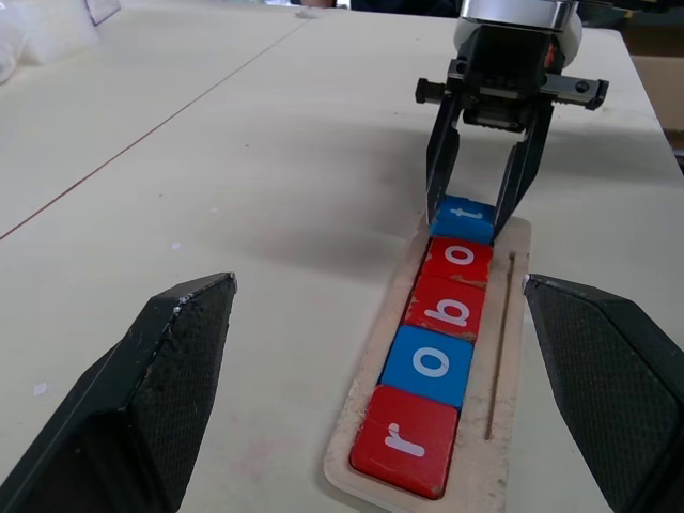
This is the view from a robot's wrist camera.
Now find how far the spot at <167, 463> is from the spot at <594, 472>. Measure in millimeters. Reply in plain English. distance from the spot at <594, 472> to the spot at <167, 463> is roughly 74 millimeters
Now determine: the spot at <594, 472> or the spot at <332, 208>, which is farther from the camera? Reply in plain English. Of the two, the spot at <594, 472> and the spot at <332, 208>, the farther is the spot at <332, 208>.
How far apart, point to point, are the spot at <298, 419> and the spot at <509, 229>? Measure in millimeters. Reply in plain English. Taking depth into account, the spot at <298, 419> and the spot at <509, 229> are 158 millimeters apart.
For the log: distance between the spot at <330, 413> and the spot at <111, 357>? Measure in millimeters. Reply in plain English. The actual distance between the spot at <330, 413> and the spot at <111, 357> is close to 108 millimeters.
